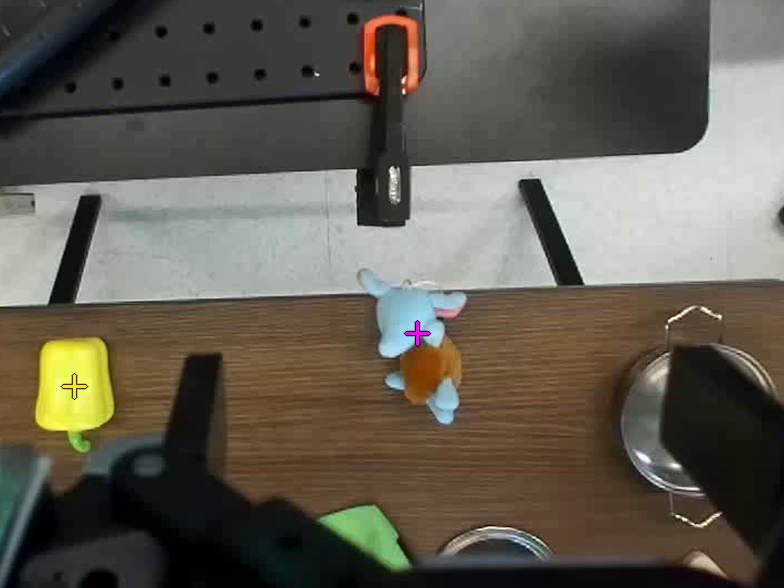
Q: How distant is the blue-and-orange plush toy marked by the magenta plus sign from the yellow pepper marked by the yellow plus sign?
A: roughly 8.7 inches
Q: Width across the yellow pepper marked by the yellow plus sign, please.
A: roughly 1.9 inches
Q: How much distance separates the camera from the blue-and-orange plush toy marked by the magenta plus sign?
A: roughly 20.5 inches
